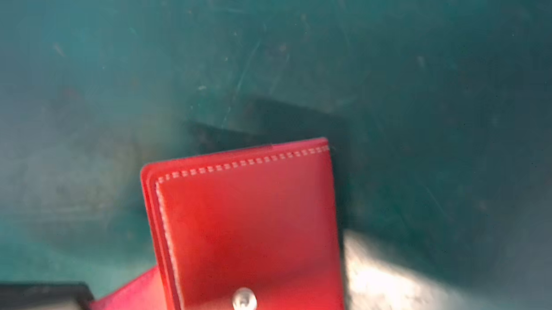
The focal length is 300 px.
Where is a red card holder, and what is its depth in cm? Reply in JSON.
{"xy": [242, 217], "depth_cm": 11.2}
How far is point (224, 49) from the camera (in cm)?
14.1
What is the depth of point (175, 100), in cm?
15.3
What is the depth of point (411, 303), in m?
0.136
